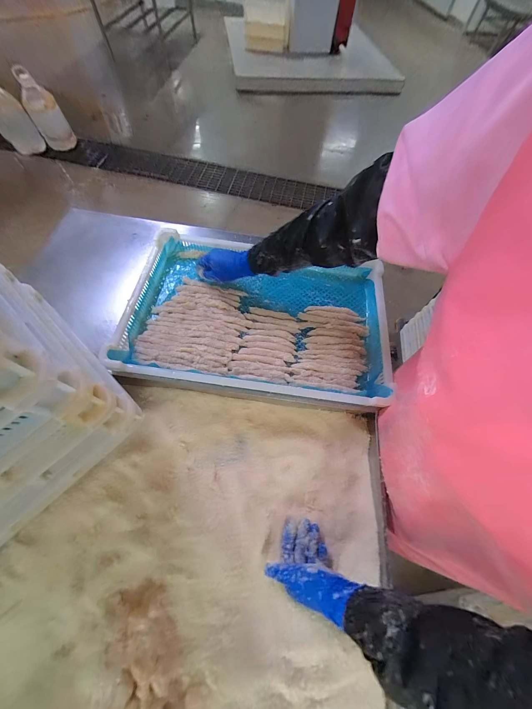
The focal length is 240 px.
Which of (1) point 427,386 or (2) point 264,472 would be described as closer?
(1) point 427,386

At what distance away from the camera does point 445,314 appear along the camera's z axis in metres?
0.249

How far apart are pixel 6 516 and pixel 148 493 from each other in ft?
0.612

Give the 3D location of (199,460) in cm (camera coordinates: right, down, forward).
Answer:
(-14.2, 22.4, 49.9)

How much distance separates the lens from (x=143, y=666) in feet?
1.118

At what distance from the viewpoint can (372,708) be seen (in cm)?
33.0

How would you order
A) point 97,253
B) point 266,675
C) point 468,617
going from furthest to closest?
point 97,253, point 266,675, point 468,617

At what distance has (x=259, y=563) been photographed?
0.410m

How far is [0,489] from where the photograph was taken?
11.28 inches

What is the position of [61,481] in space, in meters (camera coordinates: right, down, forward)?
(-0.318, 0.198, 0.367)

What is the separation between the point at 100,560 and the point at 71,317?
1.953 feet

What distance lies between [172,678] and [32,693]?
19.4 cm

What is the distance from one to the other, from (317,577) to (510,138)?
0.526m

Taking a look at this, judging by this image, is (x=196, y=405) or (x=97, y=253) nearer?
(x=196, y=405)

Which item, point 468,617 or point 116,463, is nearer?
point 468,617

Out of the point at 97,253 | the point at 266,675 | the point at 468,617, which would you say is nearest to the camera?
the point at 468,617

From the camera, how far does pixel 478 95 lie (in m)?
0.178

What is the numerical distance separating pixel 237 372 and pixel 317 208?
341mm

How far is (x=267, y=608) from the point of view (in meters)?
0.387

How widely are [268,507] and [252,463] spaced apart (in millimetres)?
83

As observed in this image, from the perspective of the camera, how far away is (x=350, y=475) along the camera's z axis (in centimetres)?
47.4

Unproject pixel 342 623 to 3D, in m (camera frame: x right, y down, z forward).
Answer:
(0.102, 0.357, 0.312)

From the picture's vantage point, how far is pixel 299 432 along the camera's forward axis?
0.514 metres
